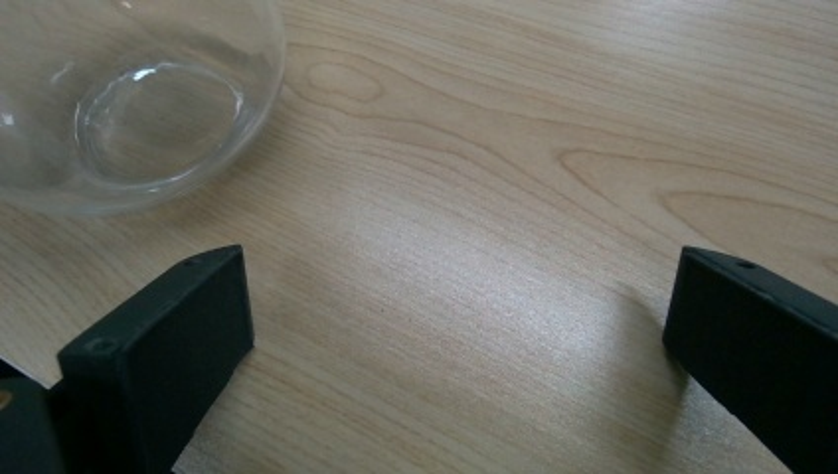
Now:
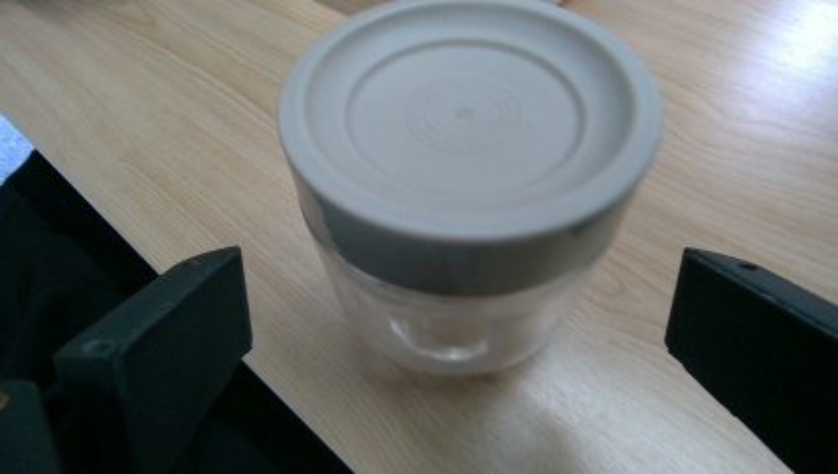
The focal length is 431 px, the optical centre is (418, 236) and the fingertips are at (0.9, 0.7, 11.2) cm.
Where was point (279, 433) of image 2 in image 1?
out of view
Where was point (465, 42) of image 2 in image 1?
out of view
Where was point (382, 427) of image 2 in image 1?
[58, 305]
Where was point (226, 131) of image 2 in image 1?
out of view
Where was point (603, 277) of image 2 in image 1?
[359, 82]
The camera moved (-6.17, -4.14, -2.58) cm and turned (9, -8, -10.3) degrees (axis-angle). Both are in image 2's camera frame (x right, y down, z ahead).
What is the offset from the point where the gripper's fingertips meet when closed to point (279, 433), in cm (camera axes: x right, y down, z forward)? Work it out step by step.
Same point in image 1: out of view, so can't triangulate
Depth ≈ 13.6 cm
Right of the camera = (x − centre x) × depth / focal length = (279 − 418) × 13.6 / 431 = -4.4 cm
Down from the camera = (y − centre y) × depth / focal length = (433 − 236) × 13.6 / 431 = 6.2 cm
Offset = (right, down, depth) − fingertips = (-4.4, 6.2, 13.6) − (0.9, 0.7, 11.2) = (-5.3, 5.5, 2.4) cm
Between the fingers? no
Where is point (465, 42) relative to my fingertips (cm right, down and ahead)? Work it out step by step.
Same point in image 1: out of view, so can't triangulate
Depth ≈ 11.6 cm
Right of the camera = (x − centre x) × depth / focal length = (465 − 418) × 11.6 / 431 = 1.3 cm
Down from the camera = (y − centre y) × depth / focal length = (42 − 236) × 11.6 / 431 = -5.2 cm
Offset = (right, down, depth) − fingertips = (1.3, -5.2, 11.6) − (0.9, 0.7, 11.2) = (0.4, -5.9, 0.4) cm
Between the fingers? no
